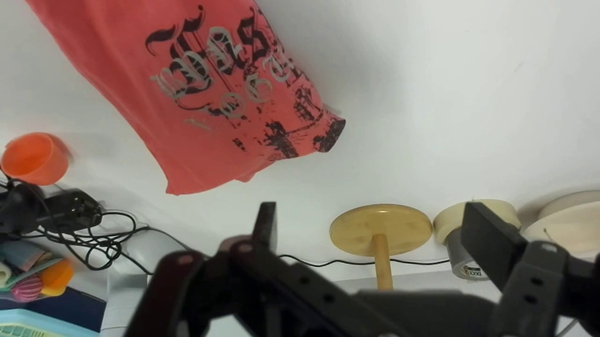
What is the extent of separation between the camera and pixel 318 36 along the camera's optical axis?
306 millimetres

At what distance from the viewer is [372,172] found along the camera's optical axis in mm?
457

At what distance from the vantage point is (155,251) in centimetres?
60.8

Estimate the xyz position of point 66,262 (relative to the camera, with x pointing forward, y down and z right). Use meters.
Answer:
(0.713, 0.194, -0.487)

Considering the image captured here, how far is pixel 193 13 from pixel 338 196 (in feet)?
1.08

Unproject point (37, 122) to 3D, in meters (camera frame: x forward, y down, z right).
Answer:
(0.401, -0.055, -0.308)

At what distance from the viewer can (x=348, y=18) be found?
292mm

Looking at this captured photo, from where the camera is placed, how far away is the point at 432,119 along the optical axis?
38.0 cm

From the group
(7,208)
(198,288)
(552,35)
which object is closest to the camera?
(198,288)

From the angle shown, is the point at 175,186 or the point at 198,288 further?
the point at 175,186

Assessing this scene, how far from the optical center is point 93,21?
9.86 inches

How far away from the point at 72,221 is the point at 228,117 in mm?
364

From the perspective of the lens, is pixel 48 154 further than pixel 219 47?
Yes

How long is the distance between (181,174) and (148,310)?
1.135 feet

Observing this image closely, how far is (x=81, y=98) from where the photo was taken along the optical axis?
36.9 centimetres

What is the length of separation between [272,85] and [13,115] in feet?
1.06

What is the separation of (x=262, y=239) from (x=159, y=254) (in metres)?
0.56

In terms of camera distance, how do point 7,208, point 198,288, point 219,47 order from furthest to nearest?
point 7,208 → point 219,47 → point 198,288

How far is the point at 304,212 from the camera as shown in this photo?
0.54m

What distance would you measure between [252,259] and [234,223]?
480 mm

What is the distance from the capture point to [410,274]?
2.321 ft

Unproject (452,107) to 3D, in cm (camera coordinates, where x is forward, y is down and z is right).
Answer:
(36.6, -6.5, 16.0)
